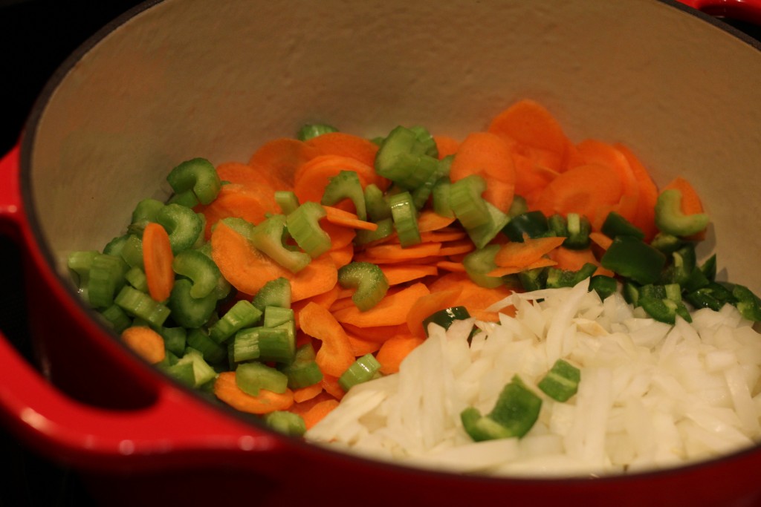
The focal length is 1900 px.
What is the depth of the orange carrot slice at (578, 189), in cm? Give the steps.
Opposite edges: (536, 200), (620, 200)
Actual size ≈ 3.0 cm
Size in the image = 620 − 536 = 84 px
Distance = focal length × actual size ÷ size in the image = 1900 × 3.0 ÷ 84 = 67.9 cm
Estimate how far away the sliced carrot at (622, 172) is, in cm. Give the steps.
Opposite edges: (579, 142), (599, 227)
Actual size ≈ 3.1 cm
Size in the image = √((599 − 579)² + (227 − 142)²) = 87 px
Distance = focal length × actual size ÷ size in the image = 1900 × 3.1 ÷ 87 = 67.7 cm
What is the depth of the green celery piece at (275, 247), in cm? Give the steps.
Opposite edges: (266, 218), (299, 272)
Actual size ≈ 2.1 cm
Size in the image = √((299 − 266)² + (272 − 218)²) = 63 px
Distance = focal length × actual size ÷ size in the image = 1900 × 2.1 ÷ 63 = 63.3 cm
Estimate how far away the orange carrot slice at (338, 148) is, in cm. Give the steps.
Opposite edges: (305, 141), (375, 156)
Actual size ≈ 2.5 cm
Size in the image = √((375 − 305)² + (156 − 141)²) = 72 px
Distance = focal length × actual size ÷ size in the image = 1900 × 2.5 ÷ 72 = 66.0 cm
